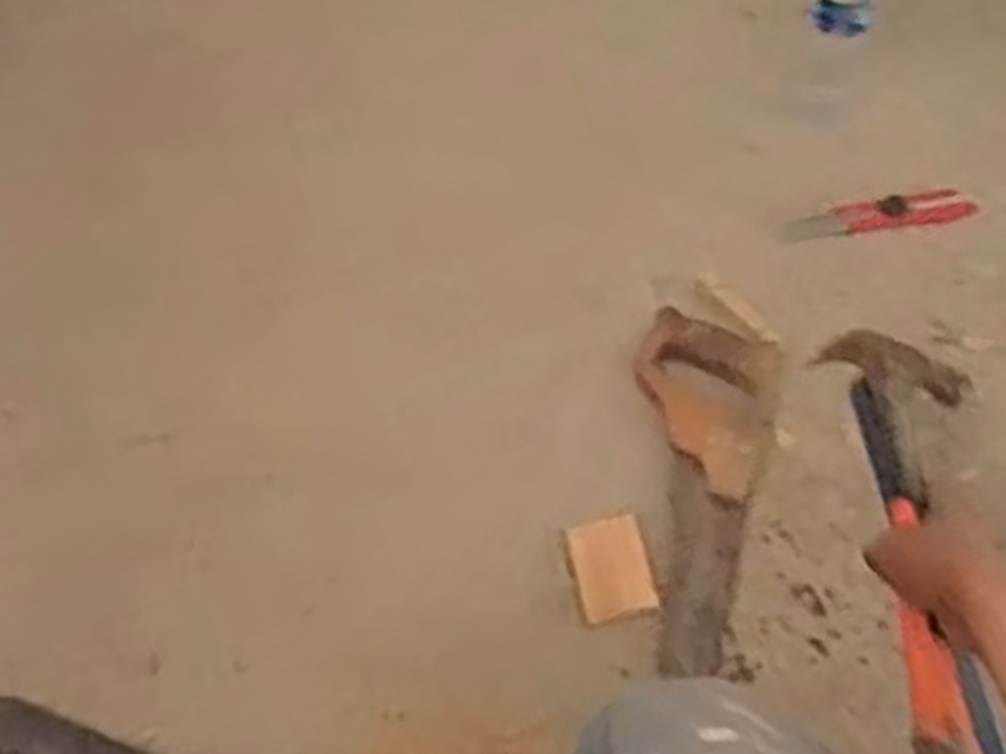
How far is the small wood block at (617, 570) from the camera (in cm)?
90.6
